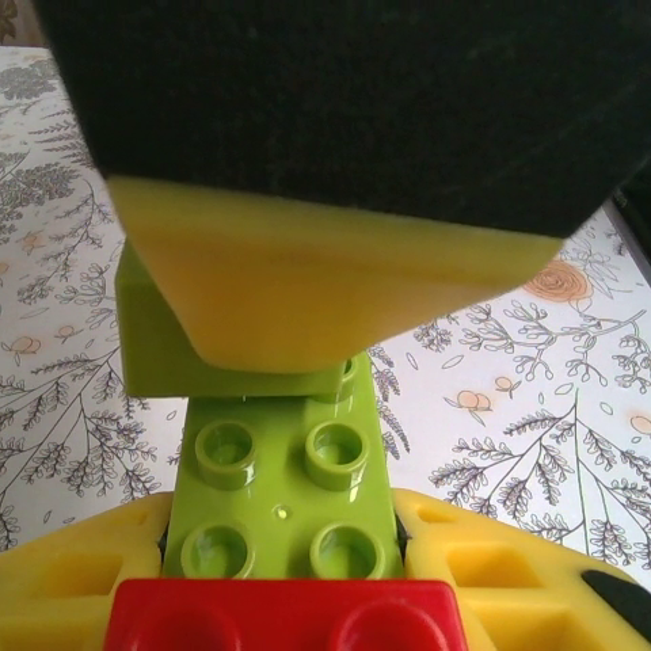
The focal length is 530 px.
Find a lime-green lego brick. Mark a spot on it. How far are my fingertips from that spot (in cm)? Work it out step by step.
Where the fingertips would meet: at (280, 519), depth: about 9.4 cm
Lime-green lego brick: at (285, 495), depth: about 7.5 cm
Ahead = object depth - fingertip depth = 7.5 - 9.4 = -1.9 cm
Right of the fingertips: about 0.0 cm
Down from the fingertips: about -1.0 cm
Total distance = sqrt(ahead^2 + right^2 + down^2) = sqrt((-1.9)^2 + 0.0^2 + (-1.0)^2) = 2.1 cm
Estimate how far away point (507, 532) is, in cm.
7.3
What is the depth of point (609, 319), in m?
0.26
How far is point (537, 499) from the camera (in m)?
0.19
